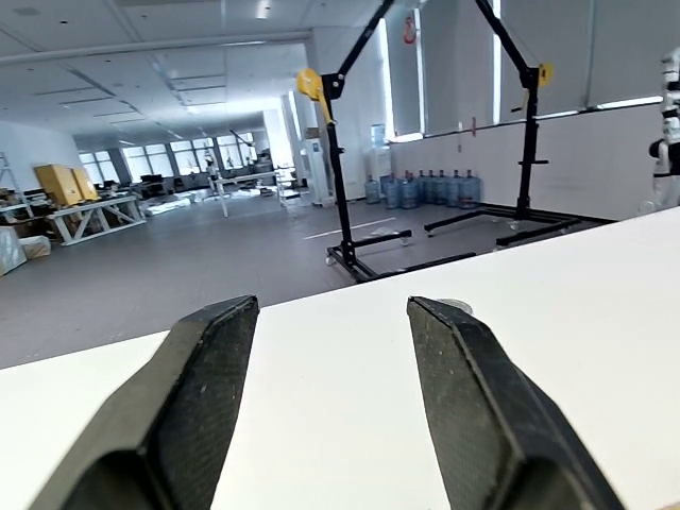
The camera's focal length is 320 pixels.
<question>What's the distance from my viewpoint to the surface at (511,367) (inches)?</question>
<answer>Close to 2.4in.</answer>
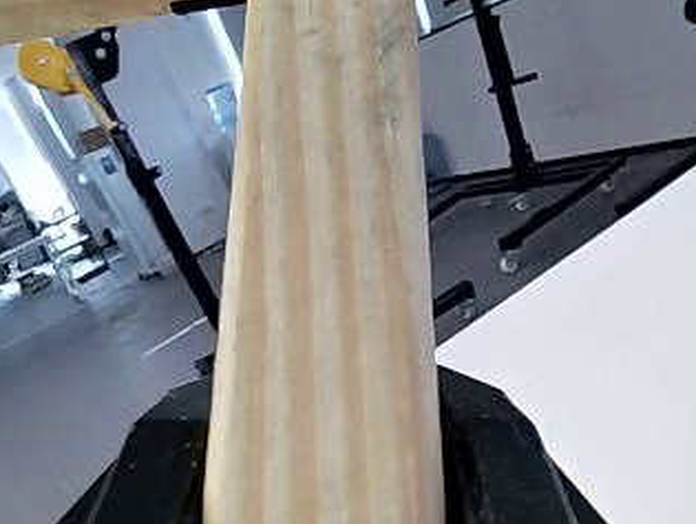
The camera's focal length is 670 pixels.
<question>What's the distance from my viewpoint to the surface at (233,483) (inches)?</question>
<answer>Close to 2.5in.</answer>
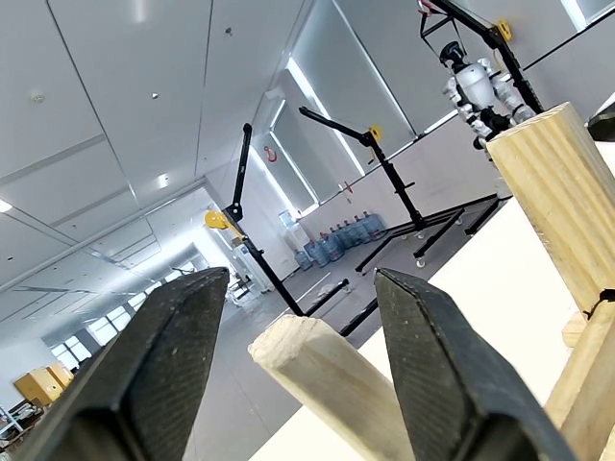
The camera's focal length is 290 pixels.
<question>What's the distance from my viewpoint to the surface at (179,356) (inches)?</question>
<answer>Close to 2.6in.</answer>
